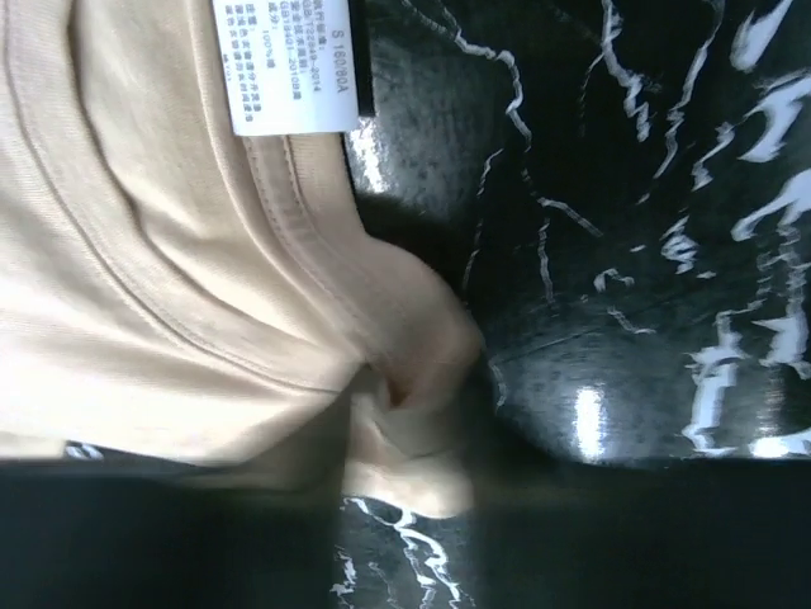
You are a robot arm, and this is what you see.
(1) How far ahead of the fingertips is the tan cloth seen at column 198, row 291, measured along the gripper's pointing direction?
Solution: 0.017 metres
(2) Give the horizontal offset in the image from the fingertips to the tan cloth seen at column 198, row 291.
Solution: left: 0.061 metres
